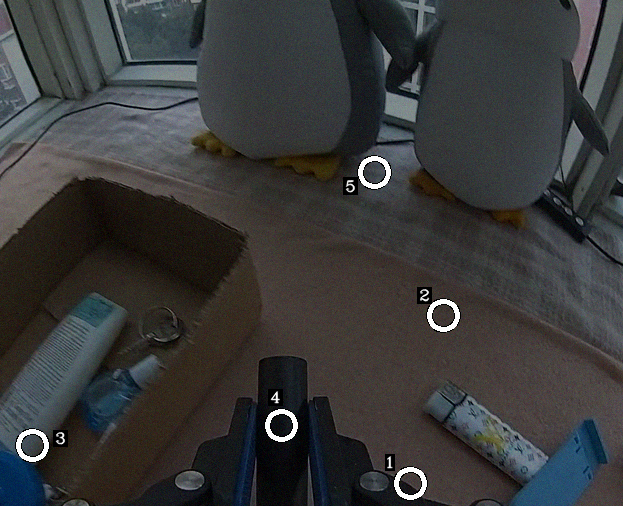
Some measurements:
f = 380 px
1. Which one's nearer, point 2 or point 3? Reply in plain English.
The nearer one is point 3.
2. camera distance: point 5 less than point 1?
no
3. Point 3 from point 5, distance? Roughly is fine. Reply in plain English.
My estimate is 33 cm.
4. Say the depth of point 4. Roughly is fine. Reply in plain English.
Roughly 10 cm from the viewpoint.
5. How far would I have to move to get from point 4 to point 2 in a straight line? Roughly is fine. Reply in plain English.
Estimated: 16 cm.
